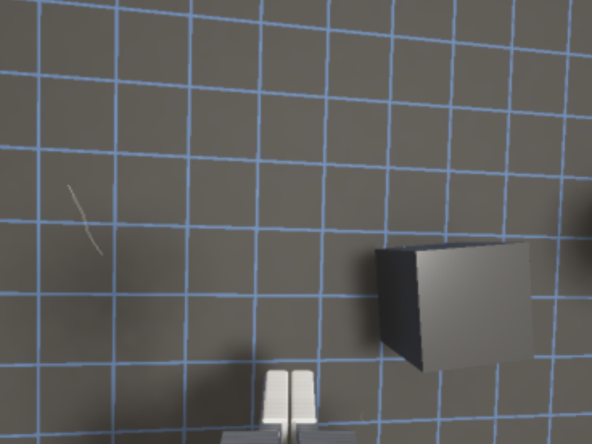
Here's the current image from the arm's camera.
straight-line distance the cube @ 456,303 to the surface at 237,417 - 12 cm
straight-line distance the surface at 399,409 to the surface at 439,20 - 21 cm
straight-line distance the surface at 150,328 to the surface at 290,332 - 7 cm
straight-line distance the surface at 393,110 to the surface at 504,304 - 11 cm
estimated depth of the surface at 237,417 - 19 cm
the surface at 399,409 range from camera - 20 cm
the surface at 504,304 distance from lens - 16 cm
more distant of the cube @ 456,303 / the surface at 150,328 - The surface at 150,328
